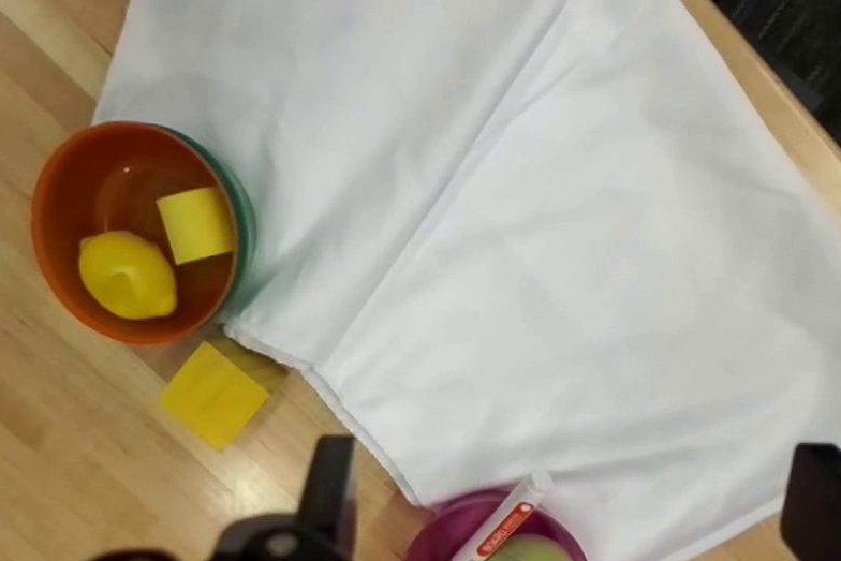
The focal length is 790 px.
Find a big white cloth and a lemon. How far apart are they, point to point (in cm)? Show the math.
Big white cloth: at (603, 289), depth ≈ 48.0 cm
Lemon: at (128, 274), depth ≈ 44.0 cm
Offset in the image plane ≈ 27.4 cm
Depth offset = 48.0 − 44.0 = 4.0 cm
Total distance = √(offset in the image plane² + depth offset²) = √(27.4² + 4.0²) = 27.7 cm
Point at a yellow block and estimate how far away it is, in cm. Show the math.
Location: (214, 397)
Edge pixels: (187, 427), (250, 352)
Apparent size = √((250 − 187)² + (427 − 352)²) = 98 px
Real size ≈ 5.9 cm
Depth = focal length × real size / apparent size = 790 × 5.9 / 98 = 47.6 cm
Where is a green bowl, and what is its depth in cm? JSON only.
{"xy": [240, 203], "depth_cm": 43.9}
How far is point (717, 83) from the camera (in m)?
0.44
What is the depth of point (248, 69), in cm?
46.0
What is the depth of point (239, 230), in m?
0.43
